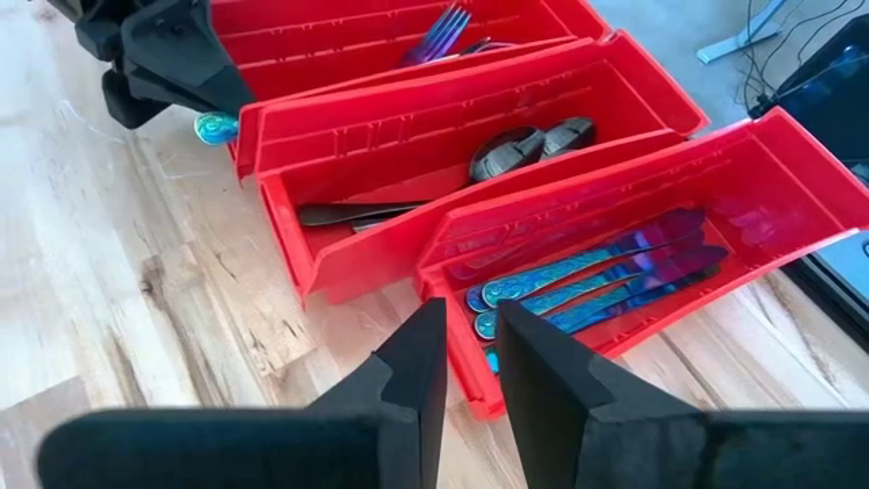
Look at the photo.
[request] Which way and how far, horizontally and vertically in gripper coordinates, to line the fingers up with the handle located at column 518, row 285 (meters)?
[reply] Move 0.05 meters right and 0.09 meters down.
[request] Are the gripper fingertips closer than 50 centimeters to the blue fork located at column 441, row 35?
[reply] yes
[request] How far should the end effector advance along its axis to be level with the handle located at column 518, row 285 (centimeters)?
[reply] 20 centimeters more.
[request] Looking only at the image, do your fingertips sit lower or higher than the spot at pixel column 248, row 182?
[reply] In the image, the fingertips appear lower than the spot at pixel column 248, row 182.
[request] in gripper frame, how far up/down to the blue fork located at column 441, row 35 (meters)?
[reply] Move the gripper 0.09 meters up.
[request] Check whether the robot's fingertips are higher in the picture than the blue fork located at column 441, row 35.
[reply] No.
